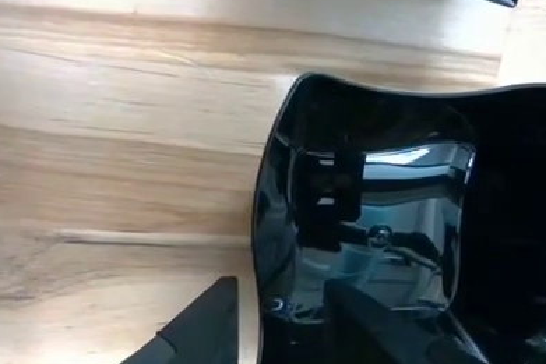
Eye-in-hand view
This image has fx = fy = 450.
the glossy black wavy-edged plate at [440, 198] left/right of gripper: Right
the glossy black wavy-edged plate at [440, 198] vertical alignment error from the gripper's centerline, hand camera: 2.2 centimetres up
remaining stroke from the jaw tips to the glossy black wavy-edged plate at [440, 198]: 1.4 centimetres
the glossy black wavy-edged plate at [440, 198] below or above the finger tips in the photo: Above
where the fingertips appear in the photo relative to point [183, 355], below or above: Above
